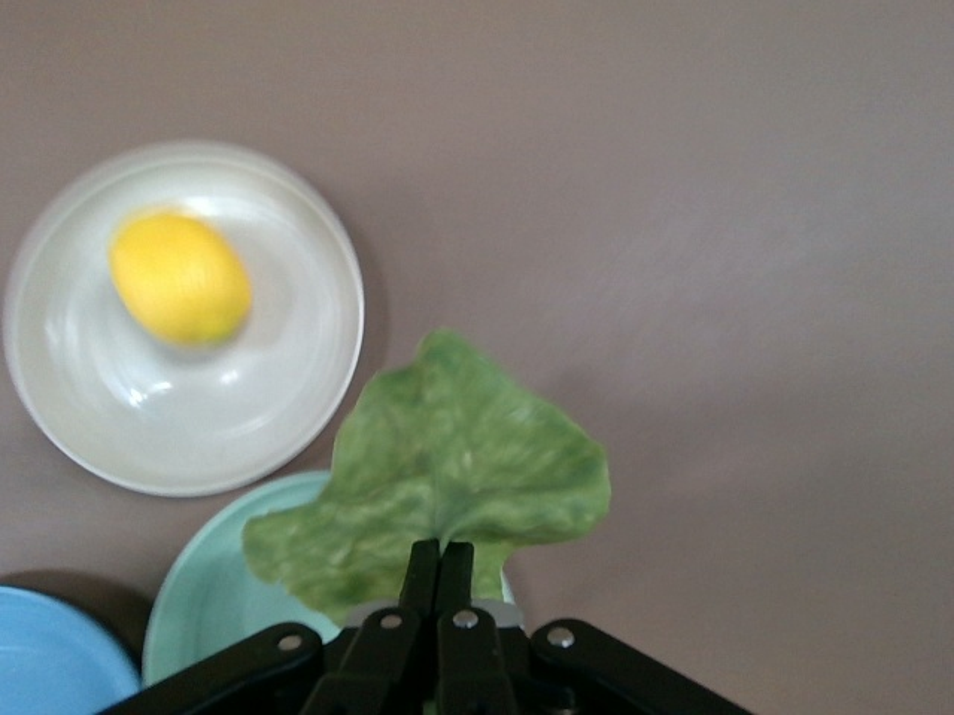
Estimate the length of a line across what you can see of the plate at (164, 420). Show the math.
Real span ≈ 20.2 cm
Opposite edges: (183, 143), (183, 495)
Span in pixels = 495 - 143 = 352 px
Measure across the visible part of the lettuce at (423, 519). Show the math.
Real span ≈ 8.5 cm
Opposite edges: (338, 620), (531, 395)
Span in pixels = √((531 - 338)² + (620 - 395)²) = 296 px
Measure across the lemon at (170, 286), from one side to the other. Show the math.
Real span ≈ 6.0 cm
Opposite edges: (137, 320), (221, 236)
Span in pixels = √((221 - 137)² + (320 - 236)²) = 119 px
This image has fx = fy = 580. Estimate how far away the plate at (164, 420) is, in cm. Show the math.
Distance = focal length · real span / span in pixels = 580 · 20.2 / 352 = 33.3 cm
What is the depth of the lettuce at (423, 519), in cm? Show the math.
Distance = focal length · real span / span in pixels = 580 · 8.5 / 296 = 16.7 cm
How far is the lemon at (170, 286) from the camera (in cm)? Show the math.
Distance = focal length · real span / span in pixels = 580 · 6.0 / 119 = 29.2 cm
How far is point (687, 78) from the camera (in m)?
0.38
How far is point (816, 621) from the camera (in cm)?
34.3
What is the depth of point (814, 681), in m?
0.34
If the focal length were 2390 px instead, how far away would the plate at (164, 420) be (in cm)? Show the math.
Distance = focal length · real span / span in pixels = 2390 · 20.2 / 352 = 137.2 cm
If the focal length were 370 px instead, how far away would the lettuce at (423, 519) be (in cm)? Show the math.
Distance = focal length · real span / span in pixels = 370 · 8.5 / 296 = 10.6 cm
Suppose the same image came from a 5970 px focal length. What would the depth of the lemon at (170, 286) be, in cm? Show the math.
Distance = focal length · real span / span in pixels = 5970 · 6.0 / 119 = 301.0 cm
